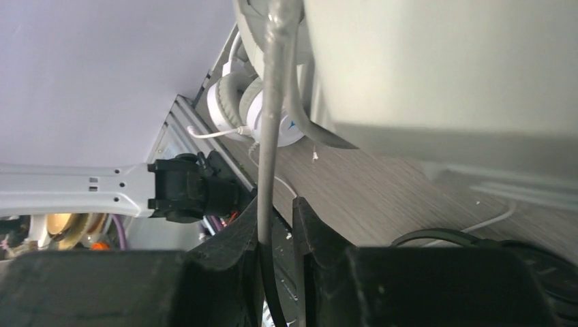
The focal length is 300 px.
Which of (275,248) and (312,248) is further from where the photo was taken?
(275,248)

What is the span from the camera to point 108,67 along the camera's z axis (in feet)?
1.826

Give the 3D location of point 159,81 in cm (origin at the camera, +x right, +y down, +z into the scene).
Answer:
(-27.0, -18.5, 63.2)

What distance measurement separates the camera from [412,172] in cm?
31.8

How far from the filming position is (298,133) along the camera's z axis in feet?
1.288

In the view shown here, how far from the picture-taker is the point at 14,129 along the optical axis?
0.526 m

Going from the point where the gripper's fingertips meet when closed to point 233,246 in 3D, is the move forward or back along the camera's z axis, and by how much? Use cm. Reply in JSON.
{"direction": "back", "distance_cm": 6.7}

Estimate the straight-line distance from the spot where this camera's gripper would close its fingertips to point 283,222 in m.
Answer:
0.283

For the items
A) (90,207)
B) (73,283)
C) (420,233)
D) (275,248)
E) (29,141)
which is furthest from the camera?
(29,141)

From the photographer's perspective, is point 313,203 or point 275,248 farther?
point 275,248

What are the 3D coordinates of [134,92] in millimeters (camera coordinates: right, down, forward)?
(-317, -156, 616)

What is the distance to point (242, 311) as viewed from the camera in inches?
2.60

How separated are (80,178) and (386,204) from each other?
1.143ft

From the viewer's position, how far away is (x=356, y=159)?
1.194 ft

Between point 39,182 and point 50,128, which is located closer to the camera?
point 39,182

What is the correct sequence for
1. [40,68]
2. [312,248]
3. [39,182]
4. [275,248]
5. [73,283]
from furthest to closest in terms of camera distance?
[40,68] > [275,248] > [39,182] > [312,248] > [73,283]

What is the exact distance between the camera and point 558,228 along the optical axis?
238 millimetres

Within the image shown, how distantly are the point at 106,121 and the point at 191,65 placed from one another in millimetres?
215

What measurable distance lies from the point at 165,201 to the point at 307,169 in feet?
0.624

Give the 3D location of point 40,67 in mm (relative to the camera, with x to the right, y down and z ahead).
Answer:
(-417, -169, 496)

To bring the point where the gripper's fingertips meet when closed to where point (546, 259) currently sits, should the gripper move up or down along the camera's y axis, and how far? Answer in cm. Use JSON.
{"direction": "down", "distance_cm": 5.2}

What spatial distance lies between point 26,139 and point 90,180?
1.111 feet

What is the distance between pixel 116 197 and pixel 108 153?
36.9cm

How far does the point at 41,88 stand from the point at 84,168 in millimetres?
294

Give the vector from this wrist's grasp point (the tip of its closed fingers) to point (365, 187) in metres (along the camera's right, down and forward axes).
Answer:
(0.099, 0.006, 0.202)

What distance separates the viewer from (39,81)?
506mm

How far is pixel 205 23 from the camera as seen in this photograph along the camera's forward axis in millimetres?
610
